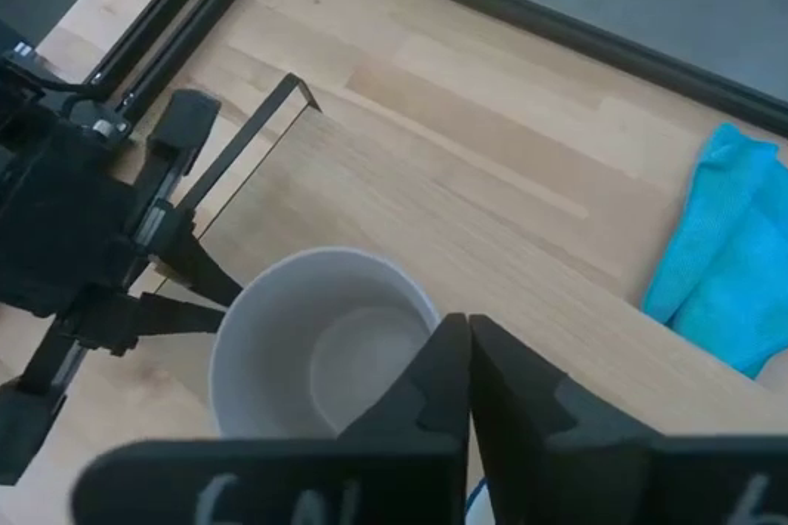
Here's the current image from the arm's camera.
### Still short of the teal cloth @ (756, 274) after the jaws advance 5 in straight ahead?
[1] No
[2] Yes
[2] Yes

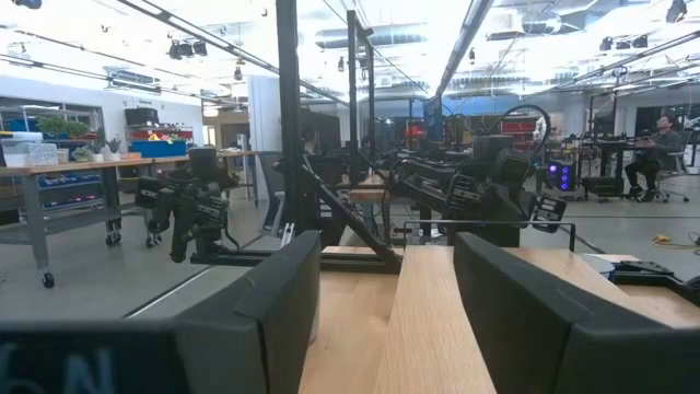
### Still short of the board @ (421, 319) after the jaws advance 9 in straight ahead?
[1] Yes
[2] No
[2] No

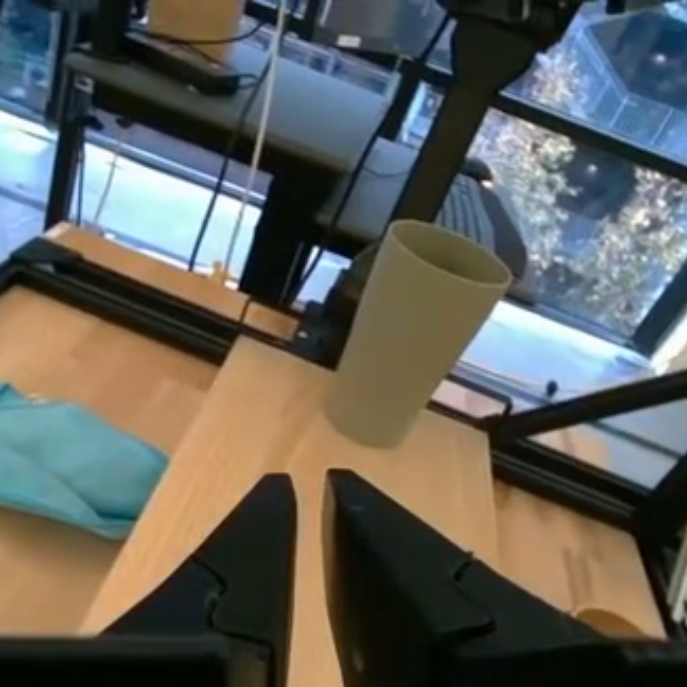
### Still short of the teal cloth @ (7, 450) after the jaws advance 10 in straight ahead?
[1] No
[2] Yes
[2] Yes

